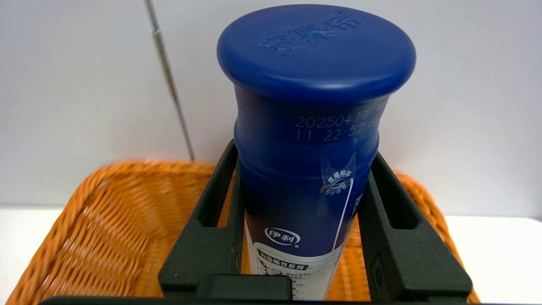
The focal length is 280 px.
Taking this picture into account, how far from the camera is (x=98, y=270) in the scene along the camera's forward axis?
224 millimetres

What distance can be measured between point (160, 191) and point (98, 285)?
0.088 meters

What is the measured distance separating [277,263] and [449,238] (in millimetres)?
167

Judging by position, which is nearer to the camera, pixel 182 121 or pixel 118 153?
pixel 182 121

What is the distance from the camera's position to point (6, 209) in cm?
31.3

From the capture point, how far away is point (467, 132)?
22.8cm

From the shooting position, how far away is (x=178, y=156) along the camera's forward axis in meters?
0.251

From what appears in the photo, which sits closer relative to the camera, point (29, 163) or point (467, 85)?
point (467, 85)

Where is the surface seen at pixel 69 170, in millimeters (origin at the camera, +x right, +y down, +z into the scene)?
(-200, 16, 267)

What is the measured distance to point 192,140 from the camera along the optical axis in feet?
0.782

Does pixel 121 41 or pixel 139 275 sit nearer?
pixel 121 41

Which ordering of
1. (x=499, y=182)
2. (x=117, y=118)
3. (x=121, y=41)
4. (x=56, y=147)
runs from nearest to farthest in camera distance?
(x=121, y=41) → (x=117, y=118) → (x=56, y=147) → (x=499, y=182)

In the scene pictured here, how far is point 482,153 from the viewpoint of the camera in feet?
0.809

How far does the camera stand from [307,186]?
0.250ft

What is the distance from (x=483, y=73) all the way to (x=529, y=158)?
0.407ft

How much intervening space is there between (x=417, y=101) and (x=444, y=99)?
0.020 metres

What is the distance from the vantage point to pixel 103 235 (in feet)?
0.763

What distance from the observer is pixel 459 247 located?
11.64 inches

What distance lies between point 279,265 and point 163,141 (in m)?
0.173

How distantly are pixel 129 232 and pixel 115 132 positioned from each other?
0.097 metres

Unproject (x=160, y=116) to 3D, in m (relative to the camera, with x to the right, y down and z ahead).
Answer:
(-0.090, -0.030, 0.219)

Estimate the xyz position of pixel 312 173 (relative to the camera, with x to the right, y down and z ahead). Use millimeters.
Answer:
(10, 5, 73)

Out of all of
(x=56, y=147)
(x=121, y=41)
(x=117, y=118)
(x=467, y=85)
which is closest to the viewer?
(x=121, y=41)
